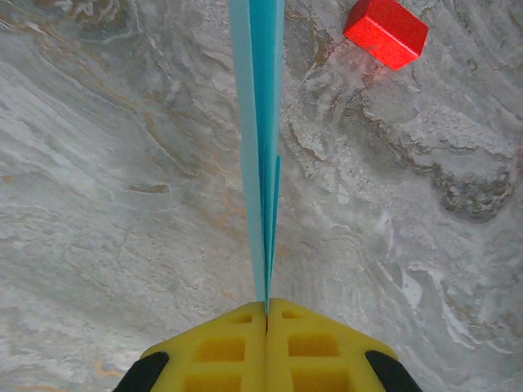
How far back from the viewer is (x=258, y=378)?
0.056 m

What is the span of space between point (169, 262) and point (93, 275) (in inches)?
1.78

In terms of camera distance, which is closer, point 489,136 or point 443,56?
point 443,56

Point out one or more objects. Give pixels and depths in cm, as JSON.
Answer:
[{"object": "paper plane", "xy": [259, 147], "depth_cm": 8.1}]

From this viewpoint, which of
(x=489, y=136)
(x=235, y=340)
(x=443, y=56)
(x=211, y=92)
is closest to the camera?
(x=235, y=340)

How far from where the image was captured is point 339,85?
26.3 cm

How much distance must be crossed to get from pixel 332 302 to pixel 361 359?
205 mm

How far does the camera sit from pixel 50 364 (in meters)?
0.185

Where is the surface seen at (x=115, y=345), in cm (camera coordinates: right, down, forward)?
(-9.2, 9.3, 19.8)

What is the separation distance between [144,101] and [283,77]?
0.343ft

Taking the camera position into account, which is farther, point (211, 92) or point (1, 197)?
point (211, 92)

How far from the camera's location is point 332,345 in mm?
70

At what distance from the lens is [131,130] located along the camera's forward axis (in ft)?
0.673

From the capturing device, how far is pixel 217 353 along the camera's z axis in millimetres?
73

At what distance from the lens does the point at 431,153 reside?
29.8cm

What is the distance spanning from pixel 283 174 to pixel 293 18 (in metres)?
0.124

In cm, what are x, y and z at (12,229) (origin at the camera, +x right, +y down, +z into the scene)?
(-14.3, 1.9, 18.1)

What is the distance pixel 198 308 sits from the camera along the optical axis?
0.217m
